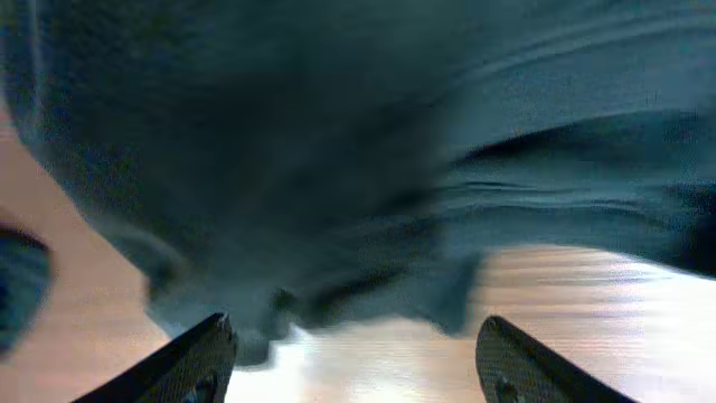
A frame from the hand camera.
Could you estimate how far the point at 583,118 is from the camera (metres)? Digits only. 0.132
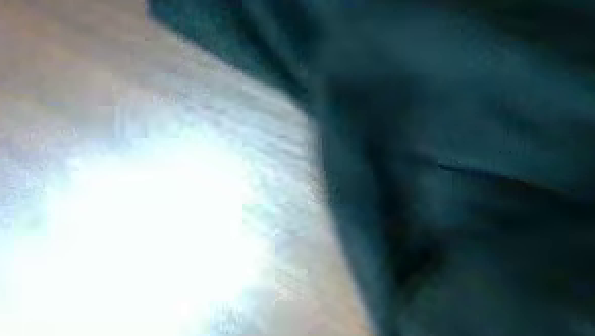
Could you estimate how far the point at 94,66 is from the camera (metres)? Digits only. 0.388
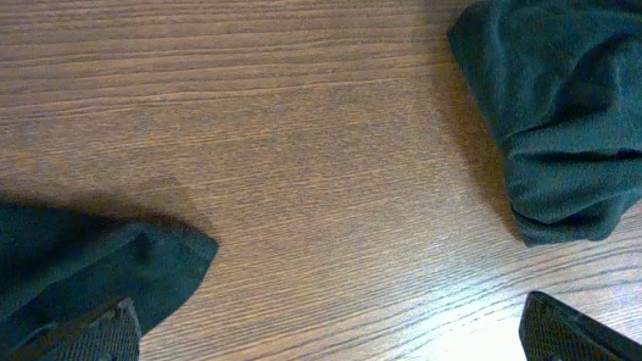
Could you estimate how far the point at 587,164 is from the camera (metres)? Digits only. 0.220
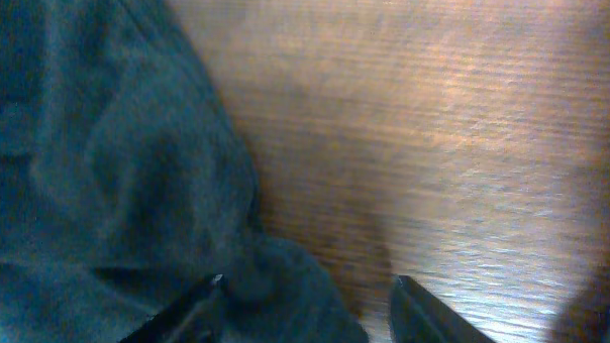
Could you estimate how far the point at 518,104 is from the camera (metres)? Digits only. 0.098
